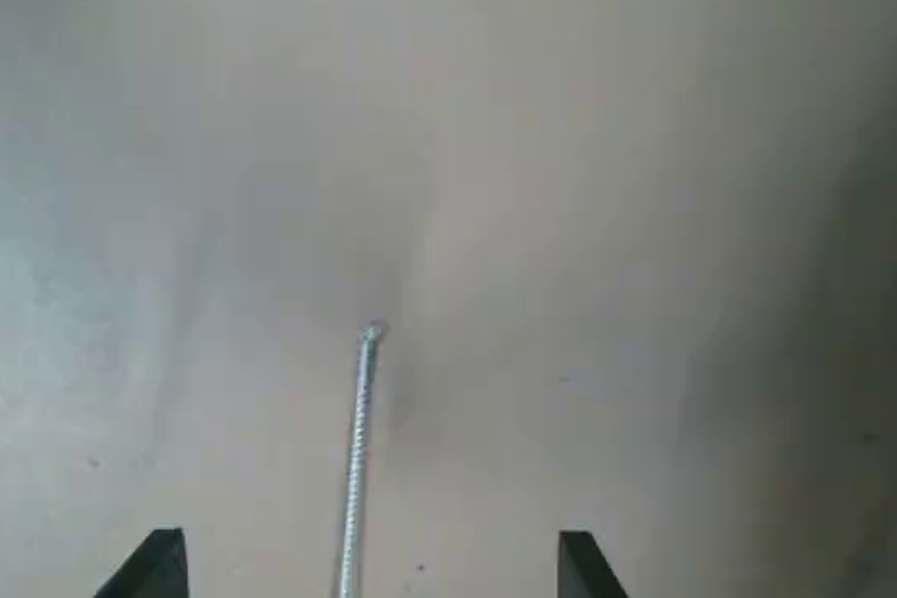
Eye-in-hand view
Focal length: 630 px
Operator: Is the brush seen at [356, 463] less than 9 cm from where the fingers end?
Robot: Yes.
